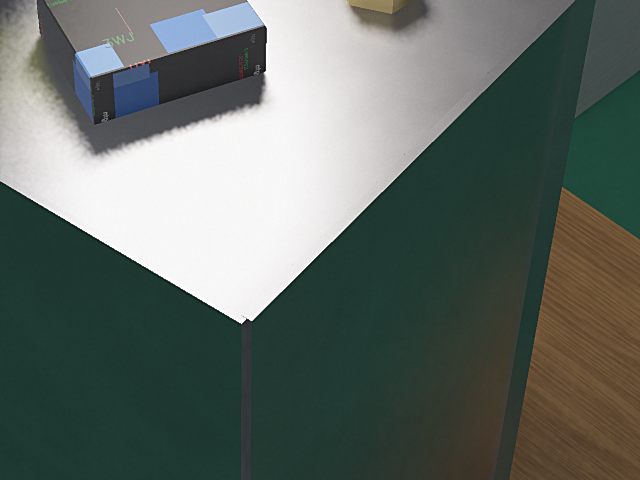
[request] Find the distance between the spot at (506, 241) and the camera. Reply in plain English.
[reply] The estimated depth of the spot at (506, 241) from the camera is 103.8 cm.
[request] Of the spot at (389, 436) and the spot at (511, 390), which lies nearer to the camera? Reply in plain English.
[reply] Between the spot at (389, 436) and the spot at (511, 390), the one that comes first in depth is the spot at (389, 436).
[request] How much distance lies between the spot at (506, 241) and the spot at (389, 436), point to point? Reply in plain English.
[reply] As the crow flies, the spot at (506, 241) to the spot at (389, 436) is 12.5 cm.
[request] Depth-wise, how much farther is the spot at (601, 392) than the spot at (347, 325)? Reply in plain English.
[reply] Seen from the camera, the spot at (601, 392) lies further off than the spot at (347, 325) by about 72.6 cm.
[request] How far is the spot at (560, 218) from where the picture was taken? Reply in plain English.
[reply] The camera sees the spot at (560, 218) at a depth of 176.0 cm.
[request] Please give distance of the spot at (511, 390) from the spot at (560, 218). Reply in plain English.
[reply] The distance of the spot at (511, 390) from the spot at (560, 218) is about 59.3 cm.
[request] Could you estimate how far the spot at (291, 138) is from the camera? Reply in plain English.
[reply] The picture puts the spot at (291, 138) at a depth of 87.6 cm.
[request] Give me the direct distance from the spot at (291, 138) to the spot at (601, 392). Reply in plain English.
[reply] A straight line from the spot at (291, 138) to the spot at (601, 392) would be 80.8 cm long.
